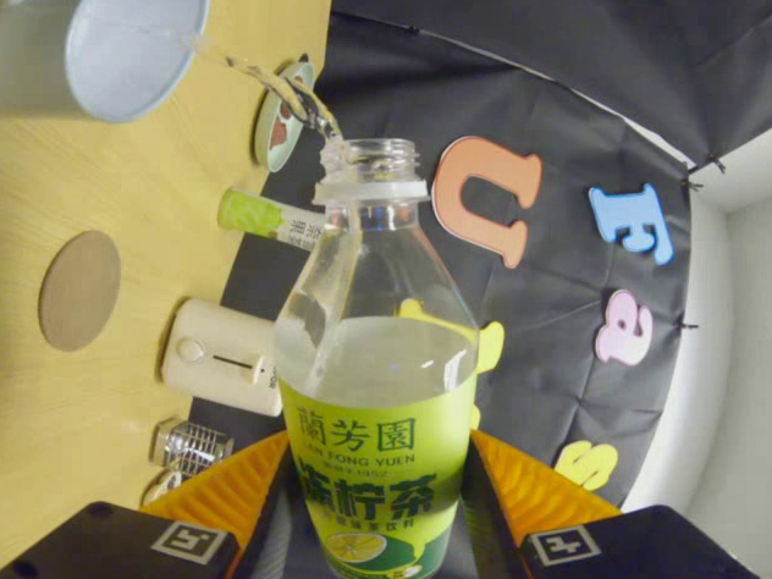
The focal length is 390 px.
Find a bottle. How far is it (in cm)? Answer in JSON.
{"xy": [371, 332], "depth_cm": 10.1}
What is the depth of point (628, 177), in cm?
101.0
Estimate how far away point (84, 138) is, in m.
0.175
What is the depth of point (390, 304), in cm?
10.4
